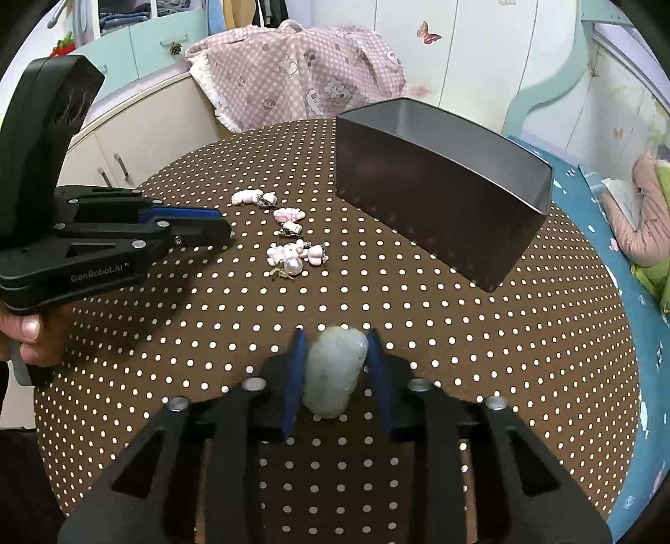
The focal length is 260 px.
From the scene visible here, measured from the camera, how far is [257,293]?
14.7cm

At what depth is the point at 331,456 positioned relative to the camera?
0.310 ft

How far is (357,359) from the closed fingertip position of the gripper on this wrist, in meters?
0.031

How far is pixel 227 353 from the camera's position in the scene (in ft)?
0.405

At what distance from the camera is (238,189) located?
209 mm

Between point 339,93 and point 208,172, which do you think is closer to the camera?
point 208,172

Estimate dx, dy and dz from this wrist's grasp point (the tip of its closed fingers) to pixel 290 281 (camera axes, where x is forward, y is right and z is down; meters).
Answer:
(0.022, -0.027, -0.031)

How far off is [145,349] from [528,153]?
0.295 m

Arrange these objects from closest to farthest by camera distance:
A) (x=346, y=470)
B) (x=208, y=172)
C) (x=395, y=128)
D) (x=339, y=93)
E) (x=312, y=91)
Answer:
(x=346, y=470) < (x=395, y=128) < (x=208, y=172) < (x=312, y=91) < (x=339, y=93)

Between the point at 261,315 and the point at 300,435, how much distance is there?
68mm

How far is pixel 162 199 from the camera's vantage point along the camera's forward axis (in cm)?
20.9

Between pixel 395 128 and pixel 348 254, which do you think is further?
pixel 395 128

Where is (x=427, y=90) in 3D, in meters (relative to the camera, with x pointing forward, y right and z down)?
(1.052, 0.491, -0.964)

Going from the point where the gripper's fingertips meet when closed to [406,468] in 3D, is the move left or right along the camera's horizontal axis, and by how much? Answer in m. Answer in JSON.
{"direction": "right", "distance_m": 0.032}

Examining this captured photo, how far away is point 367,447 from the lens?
0.318 ft

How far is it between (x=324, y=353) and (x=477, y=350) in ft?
0.286

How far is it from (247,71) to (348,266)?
828mm

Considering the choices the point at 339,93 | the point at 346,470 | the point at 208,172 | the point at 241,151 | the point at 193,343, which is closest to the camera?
the point at 346,470

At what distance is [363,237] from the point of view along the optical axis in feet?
0.567

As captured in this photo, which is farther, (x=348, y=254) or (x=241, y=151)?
(x=241, y=151)

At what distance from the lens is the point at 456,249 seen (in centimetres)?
14.6

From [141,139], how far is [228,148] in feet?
2.131

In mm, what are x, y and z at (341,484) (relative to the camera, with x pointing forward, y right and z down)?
(86, 3, 94)

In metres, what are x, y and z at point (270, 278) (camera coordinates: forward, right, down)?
(0.152, -0.038, 0.003)

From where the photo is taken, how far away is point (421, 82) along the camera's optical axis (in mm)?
1024

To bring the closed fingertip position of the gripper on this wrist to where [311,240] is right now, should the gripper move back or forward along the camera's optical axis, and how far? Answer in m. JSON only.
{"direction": "forward", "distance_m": 0.042}

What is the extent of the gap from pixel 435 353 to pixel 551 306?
4.20 inches
